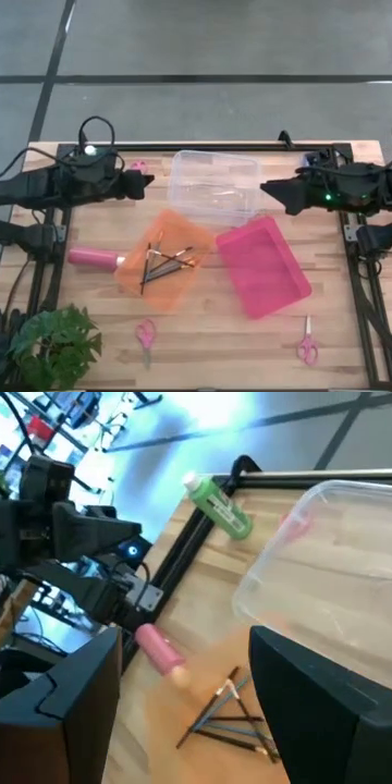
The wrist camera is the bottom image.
The real-world width of the green bottle at (221, 506) is close to 5.0 centimeters.
The length of the green bottle at (221, 506) is about 16.5 centimeters.
